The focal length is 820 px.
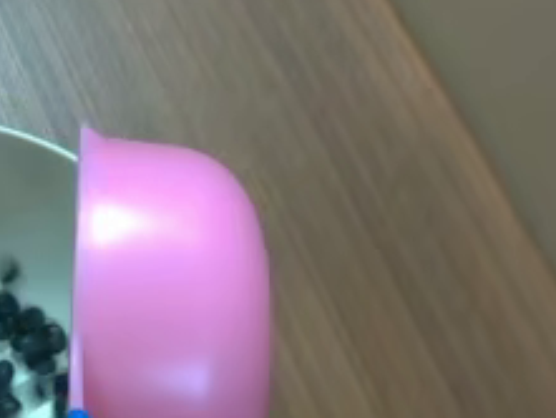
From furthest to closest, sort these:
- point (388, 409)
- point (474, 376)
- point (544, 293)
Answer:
point (544, 293) → point (474, 376) → point (388, 409)

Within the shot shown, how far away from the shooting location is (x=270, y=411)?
0.351 metres

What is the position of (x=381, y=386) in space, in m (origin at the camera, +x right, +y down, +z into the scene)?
(0.044, 0.079, 0.380)

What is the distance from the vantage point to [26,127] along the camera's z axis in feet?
1.186

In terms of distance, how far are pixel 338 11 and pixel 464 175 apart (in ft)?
0.381

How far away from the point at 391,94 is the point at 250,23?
0.086 meters

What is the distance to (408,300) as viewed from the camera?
40.9cm

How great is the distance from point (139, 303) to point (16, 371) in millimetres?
163

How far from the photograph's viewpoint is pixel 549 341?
0.434 metres

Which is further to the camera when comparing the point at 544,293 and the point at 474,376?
the point at 544,293

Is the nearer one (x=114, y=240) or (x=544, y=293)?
(x=114, y=240)

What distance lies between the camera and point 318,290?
38.9 centimetres

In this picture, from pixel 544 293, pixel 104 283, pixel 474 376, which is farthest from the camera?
pixel 544 293

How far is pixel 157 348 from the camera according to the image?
4.82 inches

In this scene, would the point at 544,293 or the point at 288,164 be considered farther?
the point at 544,293

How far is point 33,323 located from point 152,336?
16.6 cm

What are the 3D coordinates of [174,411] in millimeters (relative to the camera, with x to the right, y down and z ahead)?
(-16, 31, 123)

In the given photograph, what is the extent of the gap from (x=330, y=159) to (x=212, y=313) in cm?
30.8

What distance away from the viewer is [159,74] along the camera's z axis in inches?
16.15

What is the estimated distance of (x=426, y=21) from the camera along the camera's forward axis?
19.55 inches

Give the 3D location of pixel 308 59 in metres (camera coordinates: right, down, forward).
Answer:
(0.014, -0.081, 0.458)

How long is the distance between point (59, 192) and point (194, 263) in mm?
140

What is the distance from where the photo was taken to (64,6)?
0.405 m
